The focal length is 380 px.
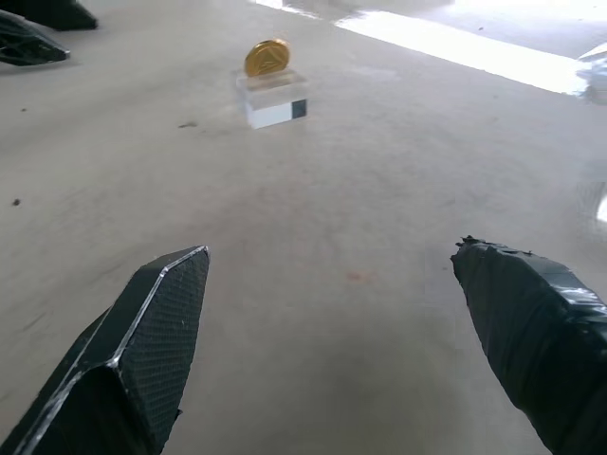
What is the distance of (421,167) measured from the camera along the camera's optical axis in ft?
0.538

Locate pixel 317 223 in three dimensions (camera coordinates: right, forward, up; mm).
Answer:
(8, 142, 2)

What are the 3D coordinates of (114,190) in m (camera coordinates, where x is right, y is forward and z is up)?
(-0.078, 0.158, 0.017)

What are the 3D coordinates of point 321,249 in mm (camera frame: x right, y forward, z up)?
(8, 132, -7)

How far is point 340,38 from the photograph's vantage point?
27.7 cm

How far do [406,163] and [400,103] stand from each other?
0.056 meters

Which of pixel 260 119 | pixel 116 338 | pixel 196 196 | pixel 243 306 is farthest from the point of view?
pixel 260 119

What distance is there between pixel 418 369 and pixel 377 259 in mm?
43

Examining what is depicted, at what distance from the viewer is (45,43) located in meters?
0.241

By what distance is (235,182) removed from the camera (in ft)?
0.524

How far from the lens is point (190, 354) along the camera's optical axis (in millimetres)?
83

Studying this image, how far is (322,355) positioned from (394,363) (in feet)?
0.062

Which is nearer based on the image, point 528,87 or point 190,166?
point 190,166

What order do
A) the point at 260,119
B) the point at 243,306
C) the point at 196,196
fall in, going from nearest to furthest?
the point at 243,306
the point at 196,196
the point at 260,119

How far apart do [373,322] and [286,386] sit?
0.102 ft

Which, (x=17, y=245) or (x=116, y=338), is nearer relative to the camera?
(x=116, y=338)

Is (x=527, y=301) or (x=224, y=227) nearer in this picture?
(x=527, y=301)

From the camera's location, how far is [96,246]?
0.445ft

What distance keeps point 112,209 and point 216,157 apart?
5.0 cm

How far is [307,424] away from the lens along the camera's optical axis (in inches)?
3.42

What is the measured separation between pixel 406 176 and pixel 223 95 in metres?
0.120

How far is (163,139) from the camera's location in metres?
0.185

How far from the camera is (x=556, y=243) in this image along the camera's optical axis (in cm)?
13.0
